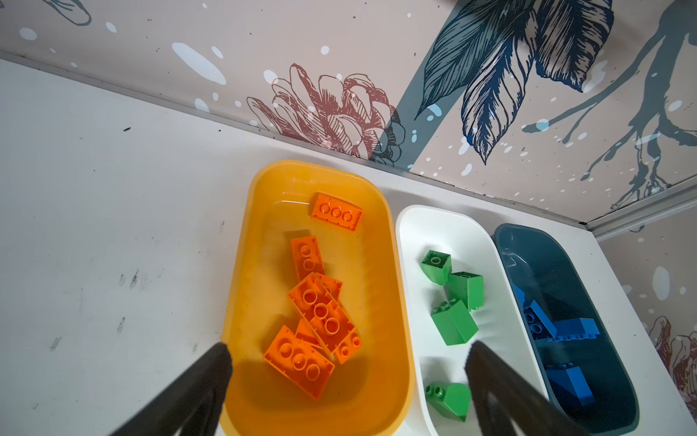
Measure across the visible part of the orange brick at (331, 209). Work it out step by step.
True span: about 6.3 cm
Edge pixels: (315, 204), (359, 220)
Span in pixels = sqrt((359 - 315)^2 + (220 - 204)^2) = 47 px
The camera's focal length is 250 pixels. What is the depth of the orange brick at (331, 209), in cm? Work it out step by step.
Depth = focal length * true span / span in pixels = 250 * 6.3 / 47 = 33.5 cm
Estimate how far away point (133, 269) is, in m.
0.23
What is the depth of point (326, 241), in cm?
31.7
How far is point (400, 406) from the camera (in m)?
0.20
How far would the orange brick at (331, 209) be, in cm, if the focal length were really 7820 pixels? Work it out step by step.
Depth = focal length * true span / span in pixels = 7820 * 6.3 / 47 = 1048.2 cm
